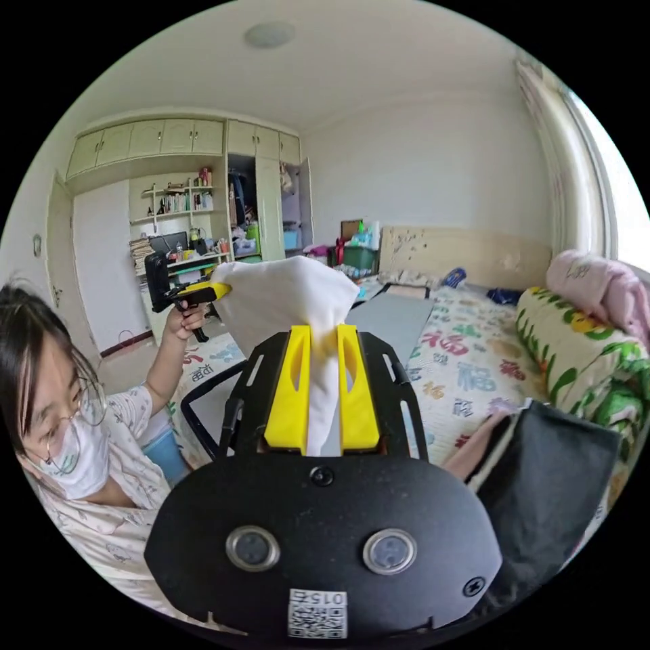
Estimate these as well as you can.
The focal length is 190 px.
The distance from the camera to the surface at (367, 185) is 2.6 m.
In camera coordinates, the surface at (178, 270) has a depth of 2.4 m.
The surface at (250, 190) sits 2.9 m from the camera.
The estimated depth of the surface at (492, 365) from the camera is 0.7 m.
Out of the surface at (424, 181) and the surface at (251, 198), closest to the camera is the surface at (424, 181).
